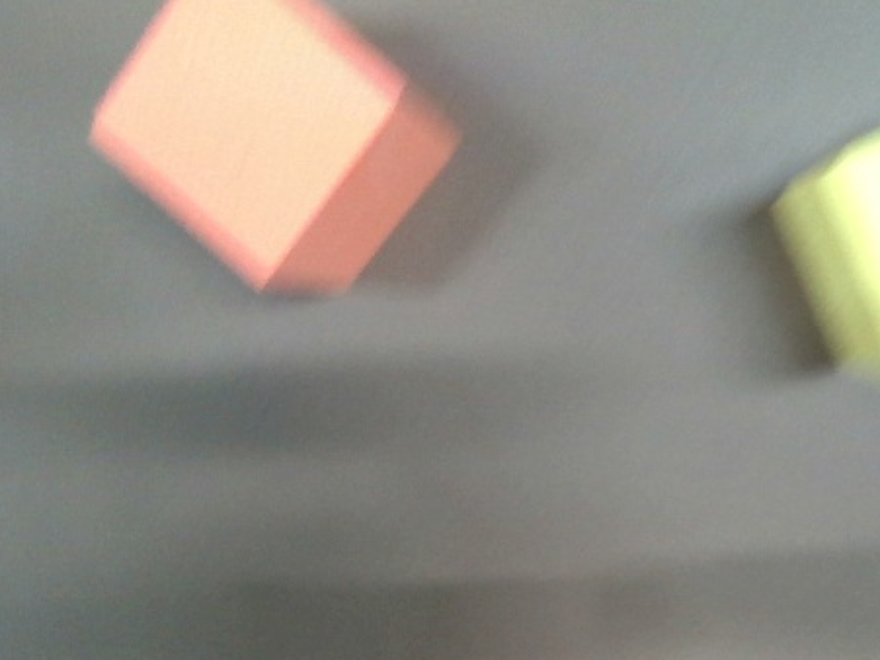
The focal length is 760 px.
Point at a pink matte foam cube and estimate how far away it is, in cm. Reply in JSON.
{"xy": [254, 114], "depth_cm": 17.5}
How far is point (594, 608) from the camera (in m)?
0.262
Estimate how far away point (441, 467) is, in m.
0.258
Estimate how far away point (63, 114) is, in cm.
24.5
